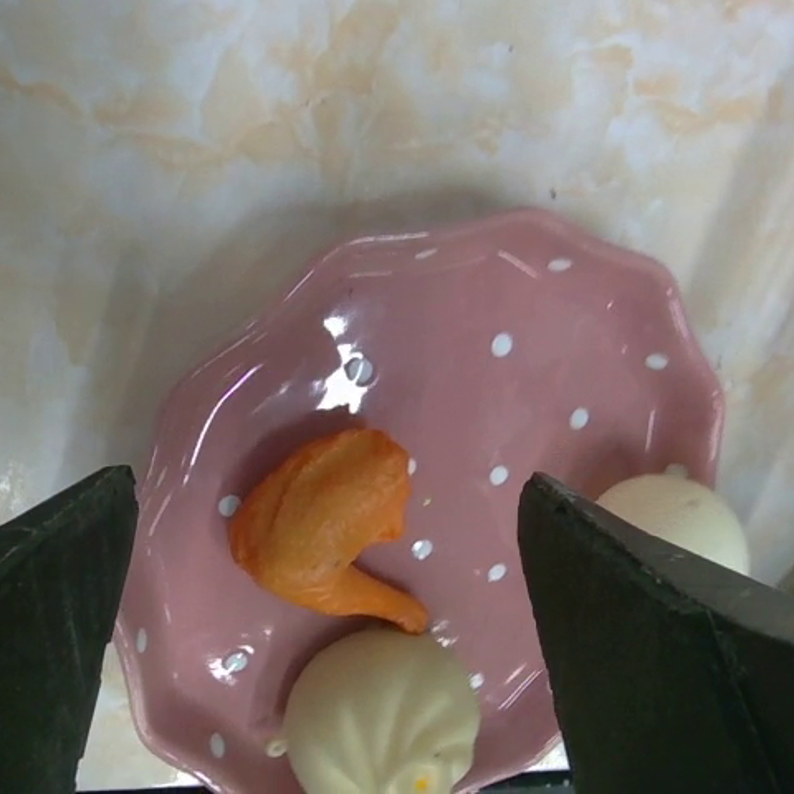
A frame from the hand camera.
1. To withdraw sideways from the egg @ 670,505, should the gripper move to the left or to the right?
left
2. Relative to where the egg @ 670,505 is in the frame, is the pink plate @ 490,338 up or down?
up
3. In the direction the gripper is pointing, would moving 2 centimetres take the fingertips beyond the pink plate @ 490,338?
no
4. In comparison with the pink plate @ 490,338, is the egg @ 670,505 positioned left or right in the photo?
right
